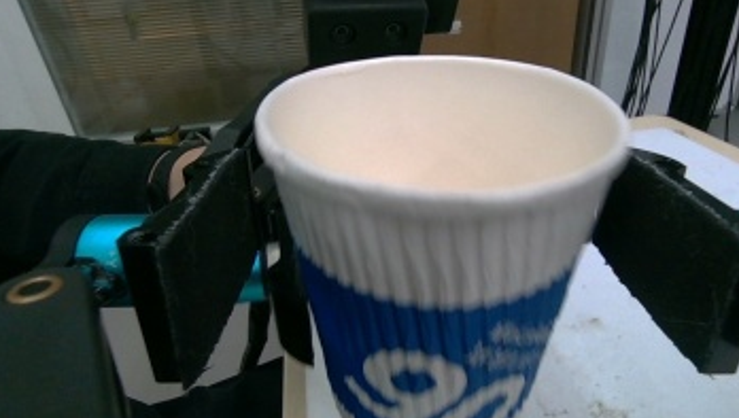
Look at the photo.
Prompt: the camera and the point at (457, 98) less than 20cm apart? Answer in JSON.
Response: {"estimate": true}

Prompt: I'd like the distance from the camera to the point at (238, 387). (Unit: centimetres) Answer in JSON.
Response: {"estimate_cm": 41}

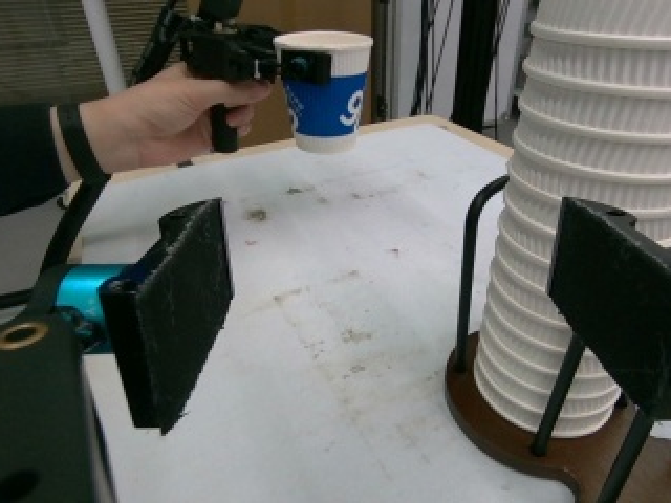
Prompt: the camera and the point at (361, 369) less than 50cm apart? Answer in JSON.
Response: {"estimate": true}

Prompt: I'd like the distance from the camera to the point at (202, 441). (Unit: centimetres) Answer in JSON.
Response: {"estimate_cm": 26}

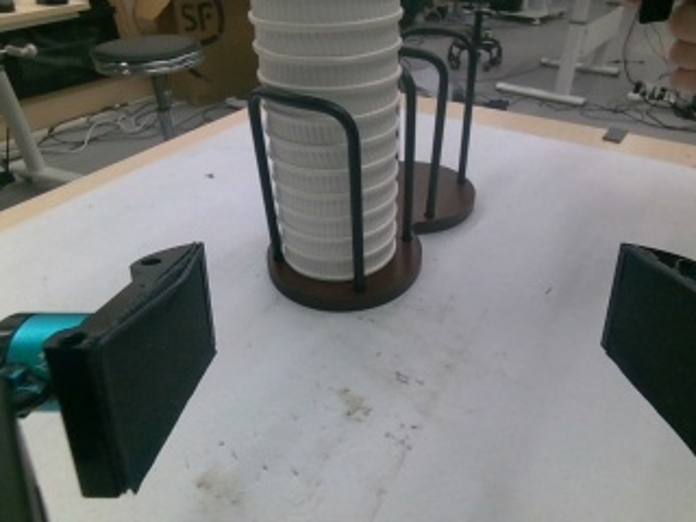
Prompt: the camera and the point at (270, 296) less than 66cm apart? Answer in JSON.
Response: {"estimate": true}

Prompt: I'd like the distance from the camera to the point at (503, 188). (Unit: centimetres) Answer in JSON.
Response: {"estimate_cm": 42}

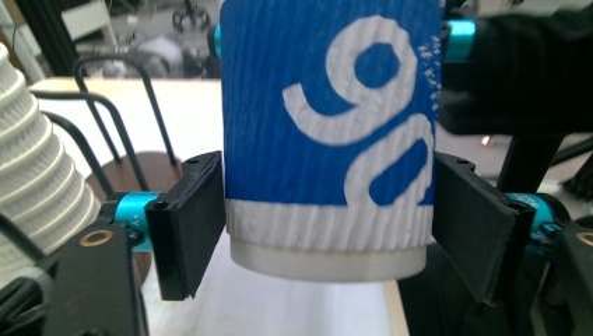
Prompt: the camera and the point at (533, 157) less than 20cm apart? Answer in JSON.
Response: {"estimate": false}

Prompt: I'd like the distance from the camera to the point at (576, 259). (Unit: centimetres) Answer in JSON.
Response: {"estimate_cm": 6}

